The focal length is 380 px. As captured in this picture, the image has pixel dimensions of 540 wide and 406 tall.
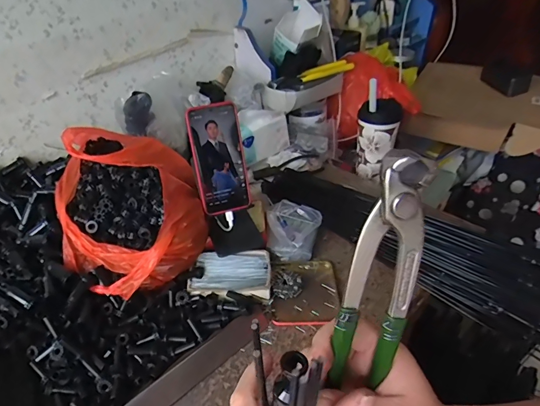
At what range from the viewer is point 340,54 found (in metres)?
1.03

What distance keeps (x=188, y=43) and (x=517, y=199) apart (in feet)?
3.50

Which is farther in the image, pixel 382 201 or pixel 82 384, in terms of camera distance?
pixel 82 384

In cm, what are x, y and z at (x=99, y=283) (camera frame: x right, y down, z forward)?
(-24.9, 11.8, 51.8)

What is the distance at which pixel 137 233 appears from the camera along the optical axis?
552 mm

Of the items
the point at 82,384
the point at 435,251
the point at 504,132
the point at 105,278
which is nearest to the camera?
the point at 82,384

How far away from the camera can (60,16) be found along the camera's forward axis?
2.217ft

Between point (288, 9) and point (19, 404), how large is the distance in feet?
3.18

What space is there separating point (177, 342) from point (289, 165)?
1.572 ft

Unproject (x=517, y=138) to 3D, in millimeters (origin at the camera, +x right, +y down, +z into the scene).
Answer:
(577, -146, 955)

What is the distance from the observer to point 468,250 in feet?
1.98

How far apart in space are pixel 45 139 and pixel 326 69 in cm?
63.8

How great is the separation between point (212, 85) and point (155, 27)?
165 mm

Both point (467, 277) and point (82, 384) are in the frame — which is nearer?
point (82, 384)

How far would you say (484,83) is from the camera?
109.8 centimetres

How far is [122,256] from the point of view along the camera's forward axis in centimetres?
51.7

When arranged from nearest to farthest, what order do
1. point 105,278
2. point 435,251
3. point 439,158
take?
point 105,278, point 435,251, point 439,158

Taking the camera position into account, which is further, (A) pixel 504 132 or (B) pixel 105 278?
(A) pixel 504 132

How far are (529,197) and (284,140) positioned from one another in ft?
2.76

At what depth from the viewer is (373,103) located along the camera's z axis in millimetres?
780

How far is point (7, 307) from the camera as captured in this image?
0.47 meters

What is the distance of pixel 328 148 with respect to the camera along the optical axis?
907 mm

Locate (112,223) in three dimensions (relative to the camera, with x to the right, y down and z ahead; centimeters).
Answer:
(-24.3, 3.2, 55.8)
